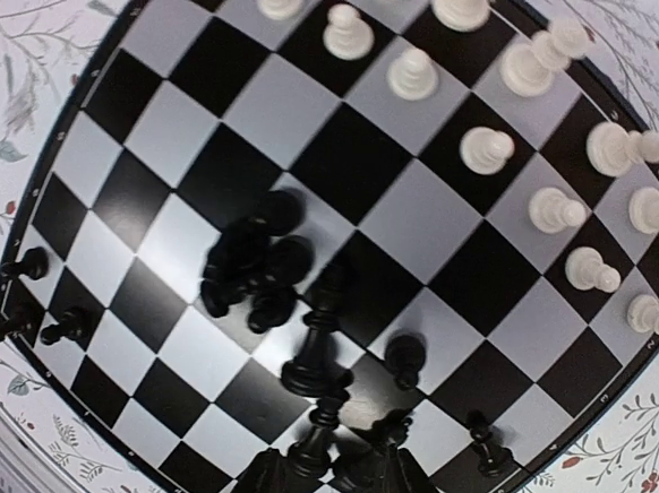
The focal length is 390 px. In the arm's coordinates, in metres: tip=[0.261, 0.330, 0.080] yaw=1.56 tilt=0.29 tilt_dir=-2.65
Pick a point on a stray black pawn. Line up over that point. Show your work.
Stray black pawn: at (32, 266)
Spot straight below the gripper: (349, 387)
Error right in the image ≈ -0.149 m
Error up in the image ≈ 0.046 m
Image right, in the arm's axes = (cos(yaw), sin(yaw)) = (cos(1.56), sin(1.56)) = (0.011, 1.000)
Image up, in the arm's axes = (-sin(yaw), cos(yaw)) = (-1.000, 0.011)
Move = error right × image right + error up × image up = -0.149 × (0.011, 1.000) + 0.046 × (-1.000, 0.011) = (-0.048, -0.148) m
New position = tip + move = (0.261, 0.330) + (-0.048, -0.148) = (0.213, 0.182) m
Distance to move = √((-0.048)² + (-0.148)²) = 0.156 m
Lined up already (within 0.02 m)? 0.156 ≥ 0.02, so no
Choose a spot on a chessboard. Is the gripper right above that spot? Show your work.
Chessboard: at (207, 106)
Spot straight below the gripper: (349, 387)
Error right in the image ≈ -0.051 m
Error up in the image ≈ 0.105 m
Image right, in the arm's axes = (cos(yaw), sin(yaw)) = (cos(1.56), sin(1.56)) = (0.011, 1.000)
Image up, in the arm's axes = (-sin(yaw), cos(yaw)) = (-1.000, 0.011)
Move = error right × image right + error up × image up = -0.051 × (0.011, 1.000) + 0.105 × (-1.000, 0.011) = (-0.106, -0.050) m
New position = tip + move = (0.261, 0.330) + (-0.106, -0.050) = (0.155, 0.280) m
Distance to move = √((-0.106)² + (-0.050)²) = 0.117 m
Lined up (within 0.02 m)? 0.117 ≥ 0.02, so no
